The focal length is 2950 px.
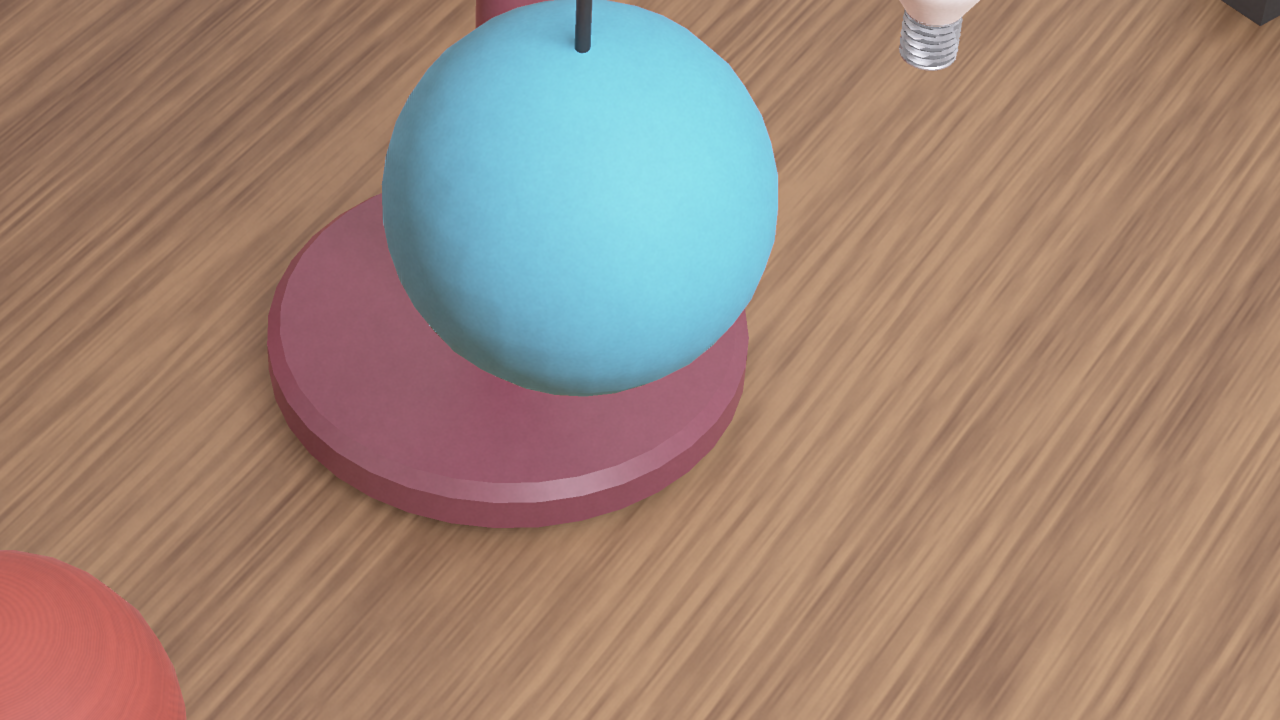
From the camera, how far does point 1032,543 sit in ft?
2.12

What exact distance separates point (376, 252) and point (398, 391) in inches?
1.80

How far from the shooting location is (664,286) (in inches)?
18.57

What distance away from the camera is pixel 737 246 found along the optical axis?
47.9 cm

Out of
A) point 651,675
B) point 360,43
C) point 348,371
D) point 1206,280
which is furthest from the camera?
point 360,43

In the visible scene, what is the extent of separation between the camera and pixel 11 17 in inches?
30.02

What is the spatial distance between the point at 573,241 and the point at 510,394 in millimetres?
190

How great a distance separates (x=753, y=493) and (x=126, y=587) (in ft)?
0.45

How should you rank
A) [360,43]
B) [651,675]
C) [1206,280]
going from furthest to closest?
1. [360,43]
2. [1206,280]
3. [651,675]

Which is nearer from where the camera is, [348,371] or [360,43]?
[348,371]

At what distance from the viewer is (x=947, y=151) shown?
741 mm

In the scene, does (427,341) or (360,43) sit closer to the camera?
(427,341)

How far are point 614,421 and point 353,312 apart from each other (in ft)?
0.22

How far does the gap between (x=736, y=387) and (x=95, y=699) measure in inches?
7.34

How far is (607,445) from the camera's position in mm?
643

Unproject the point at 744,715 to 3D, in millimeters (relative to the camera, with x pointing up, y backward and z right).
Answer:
(-73, -609, 22)

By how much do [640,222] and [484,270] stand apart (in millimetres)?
26

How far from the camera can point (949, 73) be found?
763 mm

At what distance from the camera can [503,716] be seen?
606mm

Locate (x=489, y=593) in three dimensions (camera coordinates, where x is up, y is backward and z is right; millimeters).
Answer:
(-50, -630, -32)

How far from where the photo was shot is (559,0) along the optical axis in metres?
0.49

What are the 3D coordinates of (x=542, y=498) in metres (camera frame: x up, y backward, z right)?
(-0.030, -0.635, -0.021)
